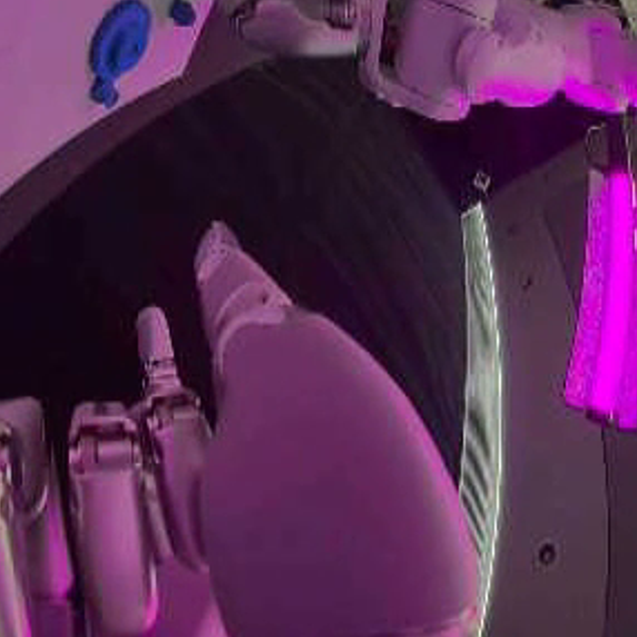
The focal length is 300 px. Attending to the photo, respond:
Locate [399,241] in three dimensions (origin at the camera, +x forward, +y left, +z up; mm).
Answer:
(1563, -427, 320)

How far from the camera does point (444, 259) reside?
2.048 meters

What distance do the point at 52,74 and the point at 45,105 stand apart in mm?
22

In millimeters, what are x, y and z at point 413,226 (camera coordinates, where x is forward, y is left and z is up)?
(1771, -570, 441)

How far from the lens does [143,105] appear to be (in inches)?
12.37

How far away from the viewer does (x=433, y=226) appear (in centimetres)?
207.6

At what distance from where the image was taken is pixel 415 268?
1.611 meters

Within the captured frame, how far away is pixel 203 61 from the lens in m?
0.372

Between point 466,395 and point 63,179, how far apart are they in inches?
75.37

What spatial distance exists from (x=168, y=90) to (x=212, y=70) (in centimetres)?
11.2

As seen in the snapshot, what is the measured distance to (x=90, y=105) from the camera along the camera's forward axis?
19.5 cm

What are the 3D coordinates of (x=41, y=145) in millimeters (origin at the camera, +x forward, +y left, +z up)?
(162, 212, 127)

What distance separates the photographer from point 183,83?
367 millimetres

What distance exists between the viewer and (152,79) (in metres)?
0.265

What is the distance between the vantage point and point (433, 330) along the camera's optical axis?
5.189 feet
